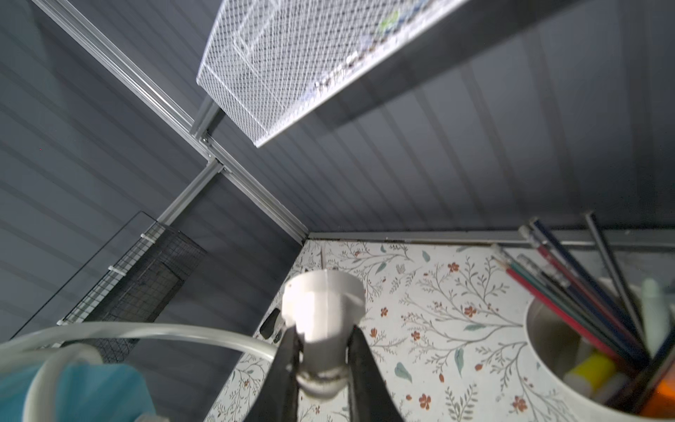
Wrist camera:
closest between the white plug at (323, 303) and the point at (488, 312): The white plug at (323, 303)
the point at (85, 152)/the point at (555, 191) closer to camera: The point at (555, 191)
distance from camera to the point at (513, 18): 21.1 cm
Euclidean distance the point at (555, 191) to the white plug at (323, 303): 38.1 cm
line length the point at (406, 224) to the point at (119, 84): 79.1 cm
